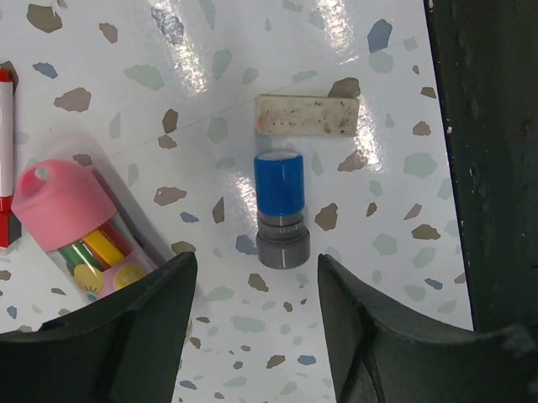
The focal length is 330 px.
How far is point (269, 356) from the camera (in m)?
0.27
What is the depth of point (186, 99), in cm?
17.9
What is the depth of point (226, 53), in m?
0.17
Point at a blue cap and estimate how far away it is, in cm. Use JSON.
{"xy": [279, 172], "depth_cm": 17.6}
